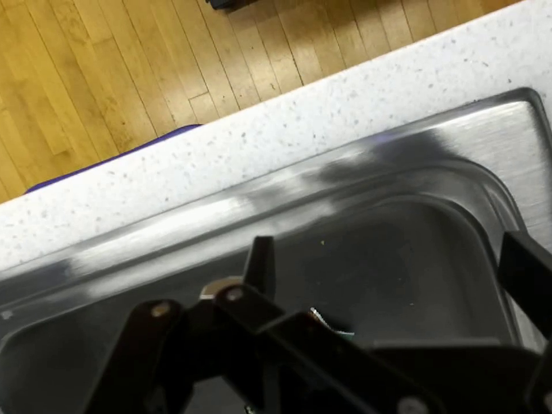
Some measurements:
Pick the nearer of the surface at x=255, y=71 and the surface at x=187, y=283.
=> surface at x=187, y=283
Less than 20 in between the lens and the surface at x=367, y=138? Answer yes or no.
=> yes
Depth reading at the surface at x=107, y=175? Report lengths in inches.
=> 10.3
